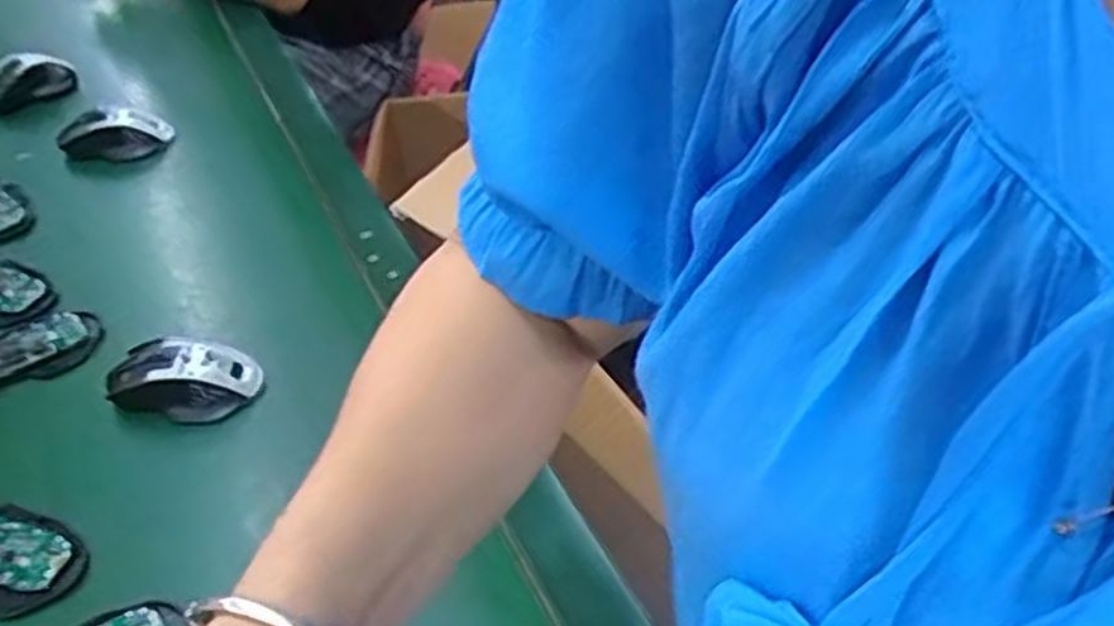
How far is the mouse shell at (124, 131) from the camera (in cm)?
102.2
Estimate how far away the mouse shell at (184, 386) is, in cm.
72.1
